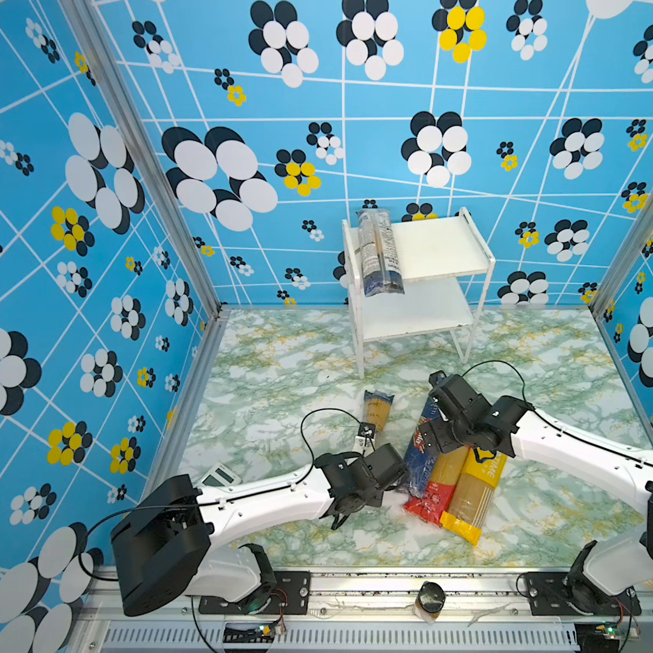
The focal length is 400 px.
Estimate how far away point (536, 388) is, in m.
1.041
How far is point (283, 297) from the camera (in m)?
1.250
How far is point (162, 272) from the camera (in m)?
0.999
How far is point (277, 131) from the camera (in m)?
0.874
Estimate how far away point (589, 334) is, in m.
1.154
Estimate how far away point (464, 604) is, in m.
0.744
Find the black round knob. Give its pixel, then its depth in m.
(430, 597), 0.657 m
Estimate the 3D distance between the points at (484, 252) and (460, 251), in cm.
5.3
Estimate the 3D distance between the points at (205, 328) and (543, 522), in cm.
105.1
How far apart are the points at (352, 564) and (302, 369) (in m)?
0.492
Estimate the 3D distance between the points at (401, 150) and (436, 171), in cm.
9.8
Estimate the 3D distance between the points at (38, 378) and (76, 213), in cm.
29.8
